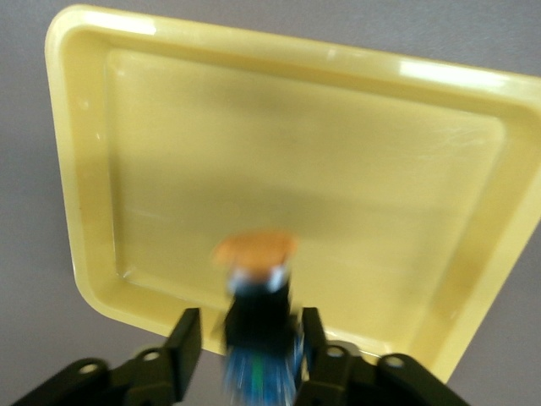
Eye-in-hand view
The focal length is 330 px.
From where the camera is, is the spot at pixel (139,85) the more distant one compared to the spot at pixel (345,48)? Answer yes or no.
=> Yes.
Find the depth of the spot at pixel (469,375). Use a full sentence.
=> From the viewpoint of this photo, the spot at pixel (469,375) is 26.9 cm away.
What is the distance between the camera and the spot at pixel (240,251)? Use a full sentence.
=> Looking through the camera, the spot at pixel (240,251) is about 17.7 cm away.
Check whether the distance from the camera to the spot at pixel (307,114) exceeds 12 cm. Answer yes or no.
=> Yes.
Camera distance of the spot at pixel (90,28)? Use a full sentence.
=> The spot at pixel (90,28) is at a depth of 20.8 cm.
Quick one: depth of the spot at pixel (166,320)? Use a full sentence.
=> The spot at pixel (166,320) is at a depth of 30.3 cm.
